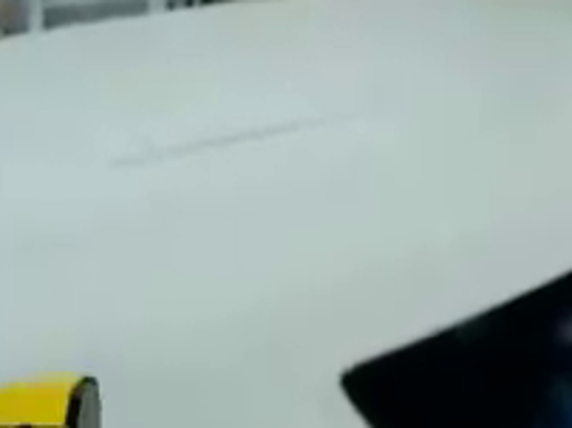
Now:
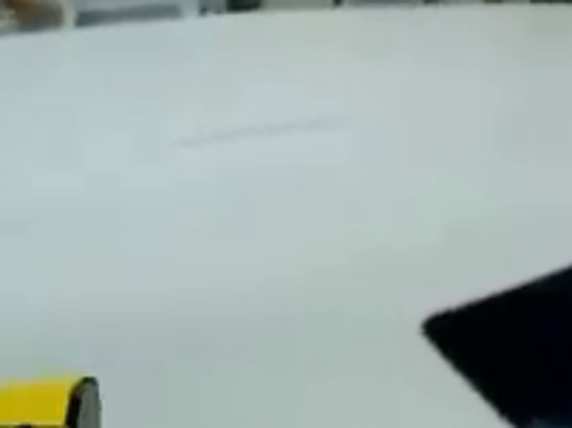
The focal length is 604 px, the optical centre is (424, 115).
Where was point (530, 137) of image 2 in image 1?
[484, 139]
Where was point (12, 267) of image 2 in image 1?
out of view
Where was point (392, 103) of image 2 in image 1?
[340, 105]
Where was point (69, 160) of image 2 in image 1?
[9, 189]
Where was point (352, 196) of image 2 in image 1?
[286, 221]
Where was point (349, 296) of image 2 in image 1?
[271, 341]
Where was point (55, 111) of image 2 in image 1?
[1, 133]
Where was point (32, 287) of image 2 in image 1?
out of view
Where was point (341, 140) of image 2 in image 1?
[282, 152]
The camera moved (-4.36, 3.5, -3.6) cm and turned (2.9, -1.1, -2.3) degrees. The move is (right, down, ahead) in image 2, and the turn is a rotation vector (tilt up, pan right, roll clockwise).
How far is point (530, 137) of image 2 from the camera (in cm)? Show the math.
Match in image 1: (484, 139)
Lens distortion: small
Without the rotation = (484, 139) rotated by (-2.9, 1.1, 2.3) degrees = (494, 172)
Shift in x = 494 - 530 = -36 px
Pixels from centre = 494 - 424 = 70 px
Depth = (focal length × move right - pixels from centre × move ahead) / shift = (604 × (-4.36) - 70 × (-3.6)) / (-36) = (-2633.44 - (-252)) / (-36) = -2381.44 / (-36) = 66.2 cm
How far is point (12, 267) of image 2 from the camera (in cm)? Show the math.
Match in image 1: out of view, so can't triangulate
Estimated depth ≈ 33.8 cm
